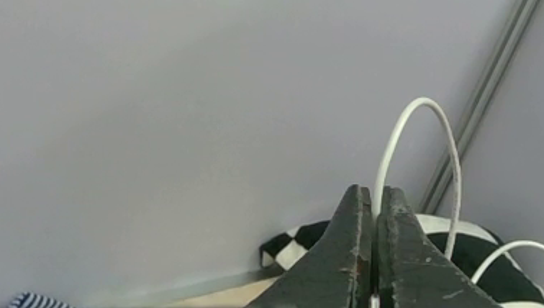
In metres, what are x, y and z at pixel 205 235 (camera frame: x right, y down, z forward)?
(-0.094, 0.119, 0.963)

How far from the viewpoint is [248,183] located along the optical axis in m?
0.946

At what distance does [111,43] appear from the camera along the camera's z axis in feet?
2.329

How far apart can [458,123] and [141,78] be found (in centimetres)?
61.5

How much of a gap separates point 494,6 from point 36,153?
716 millimetres

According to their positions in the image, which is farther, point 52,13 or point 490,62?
point 490,62

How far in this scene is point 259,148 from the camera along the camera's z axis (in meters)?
0.916

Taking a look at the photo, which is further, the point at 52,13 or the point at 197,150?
the point at 197,150

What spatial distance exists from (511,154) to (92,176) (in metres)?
0.681

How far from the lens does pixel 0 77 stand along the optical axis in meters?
0.676

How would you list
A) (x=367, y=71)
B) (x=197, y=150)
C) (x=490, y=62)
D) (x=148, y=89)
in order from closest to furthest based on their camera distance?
(x=148, y=89)
(x=197, y=150)
(x=367, y=71)
(x=490, y=62)

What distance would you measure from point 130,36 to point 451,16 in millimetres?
504

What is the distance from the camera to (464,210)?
3.779 ft

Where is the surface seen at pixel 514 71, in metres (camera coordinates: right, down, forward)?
(0.423, -0.143, 1.029)

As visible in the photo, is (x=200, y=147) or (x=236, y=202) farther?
(x=236, y=202)

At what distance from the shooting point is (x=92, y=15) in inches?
26.80

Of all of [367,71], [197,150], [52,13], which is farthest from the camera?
[367,71]

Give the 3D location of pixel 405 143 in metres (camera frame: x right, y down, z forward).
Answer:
(0.236, -0.019, 1.079)

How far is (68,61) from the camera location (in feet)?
2.294

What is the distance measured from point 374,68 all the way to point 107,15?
411mm

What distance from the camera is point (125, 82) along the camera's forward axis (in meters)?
0.748

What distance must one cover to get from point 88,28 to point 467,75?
0.654 m

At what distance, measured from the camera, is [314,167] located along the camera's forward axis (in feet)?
3.288
